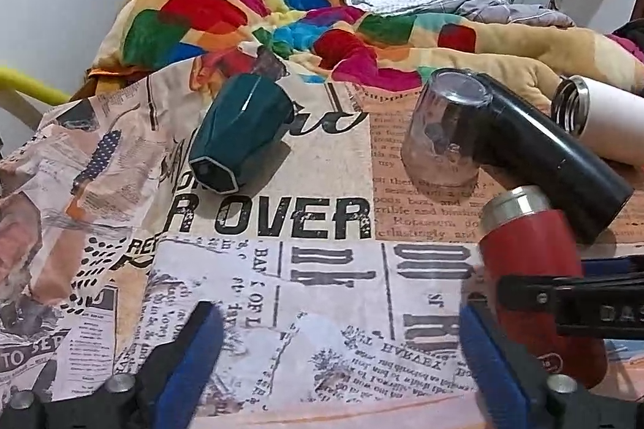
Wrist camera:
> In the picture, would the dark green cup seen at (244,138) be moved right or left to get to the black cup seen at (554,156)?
Right
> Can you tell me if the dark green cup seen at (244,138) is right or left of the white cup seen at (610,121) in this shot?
Left
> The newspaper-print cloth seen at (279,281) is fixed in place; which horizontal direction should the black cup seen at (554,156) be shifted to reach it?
Left
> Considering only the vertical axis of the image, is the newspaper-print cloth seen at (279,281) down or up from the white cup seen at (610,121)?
Down
